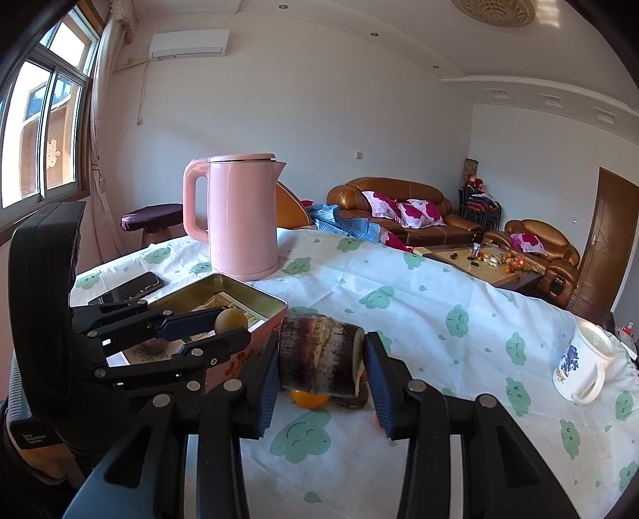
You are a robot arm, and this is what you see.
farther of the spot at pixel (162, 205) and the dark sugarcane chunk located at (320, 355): the spot at pixel (162, 205)
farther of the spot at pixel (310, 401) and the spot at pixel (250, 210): the spot at pixel (250, 210)
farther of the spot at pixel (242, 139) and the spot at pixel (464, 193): the spot at pixel (464, 193)
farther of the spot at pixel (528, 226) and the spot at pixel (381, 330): the spot at pixel (528, 226)
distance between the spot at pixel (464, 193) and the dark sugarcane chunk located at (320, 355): 4.35 m
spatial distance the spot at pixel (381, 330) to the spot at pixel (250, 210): 0.29 m
